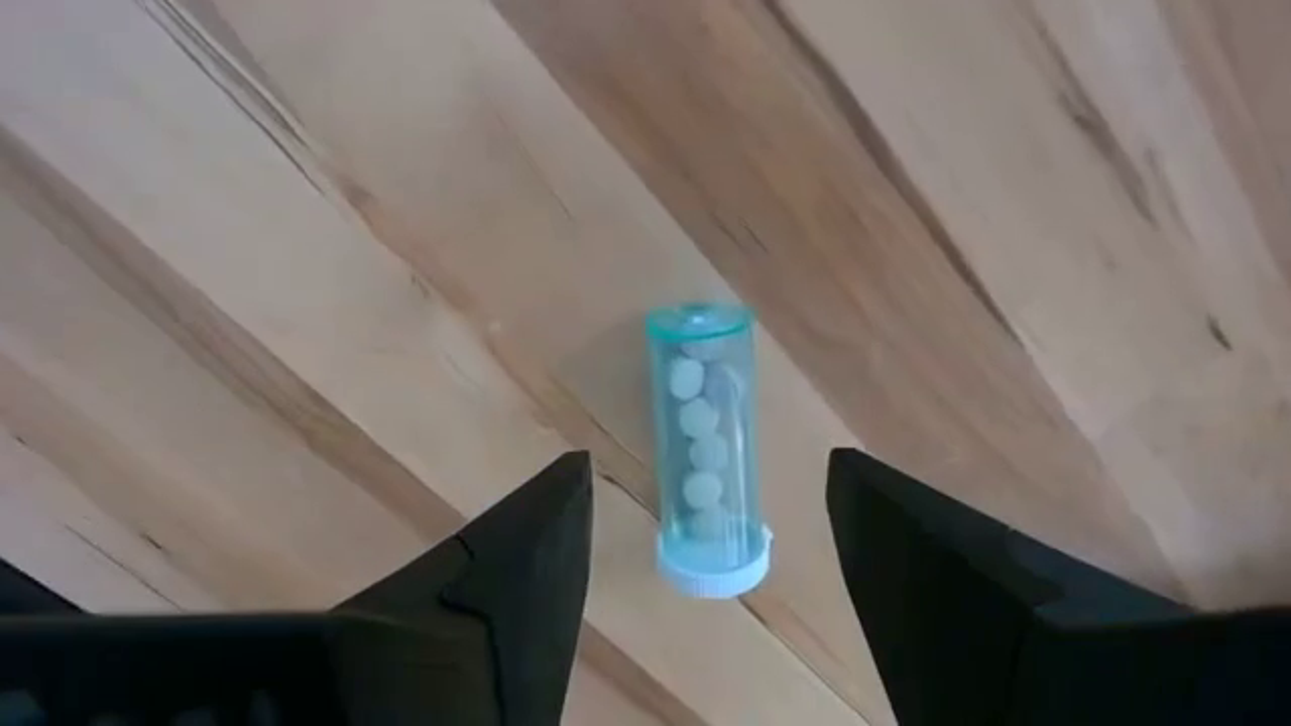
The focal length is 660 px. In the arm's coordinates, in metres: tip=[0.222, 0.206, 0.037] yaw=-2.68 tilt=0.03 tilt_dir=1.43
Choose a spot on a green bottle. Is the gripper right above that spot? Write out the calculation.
Green bottle: at (705, 448)
Going straight down, the gripper lands at: (709, 379)
Offset right in the picture ≈ -0.001 m
Offset up in the picture ≈ -0.017 m
Picture right, in the arm's axes = (cos(yaw), sin(yaw)) = (cos(-2.68), sin(-2.68)) = (-0.895, -0.445)
Picture up, in the arm's axes = (-sin(yaw), cos(yaw)) = (0.445, -0.895)
Move = offset right * picture right + offset up * picture up = -0.001 * (-0.895, -0.445) + (-0.017) * (0.445, -0.895) = (-0.007, 0.016) m
Goal = tip + move = (0.222, 0.206) + (-0.007, 0.016) = (0.215, 0.222) m
Distance to move = sqrt((-0.007)^2 + 0.016^2) = 0.017 m
Lined up (within 0.02 m)? 0.017 < 0.02, so yes
